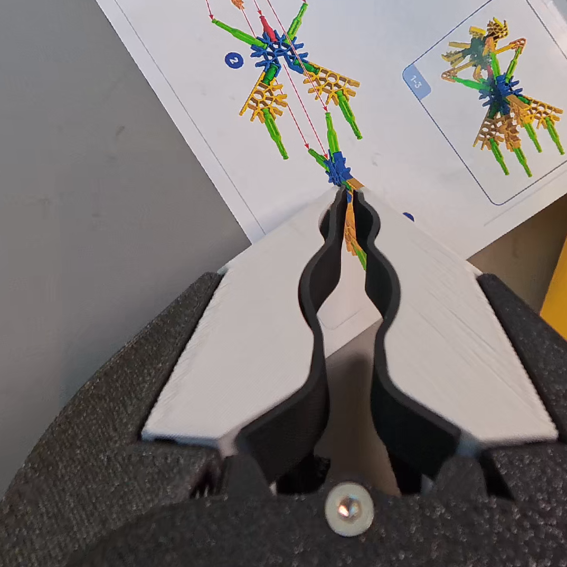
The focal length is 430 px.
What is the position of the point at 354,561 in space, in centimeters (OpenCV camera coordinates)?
(0.9, 3.1, 5.1)

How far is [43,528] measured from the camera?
0.207 feet

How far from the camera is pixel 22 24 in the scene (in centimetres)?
14.8

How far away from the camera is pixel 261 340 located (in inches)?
3.28

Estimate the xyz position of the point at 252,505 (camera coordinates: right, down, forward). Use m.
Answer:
(-0.003, 0.026, 0.057)

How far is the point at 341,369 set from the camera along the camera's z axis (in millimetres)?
154

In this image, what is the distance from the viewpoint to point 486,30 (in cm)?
13.9

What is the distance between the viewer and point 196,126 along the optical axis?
0.507 ft

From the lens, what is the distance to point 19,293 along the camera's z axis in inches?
5.44

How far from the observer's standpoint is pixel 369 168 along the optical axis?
0.160m

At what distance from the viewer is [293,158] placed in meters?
0.159
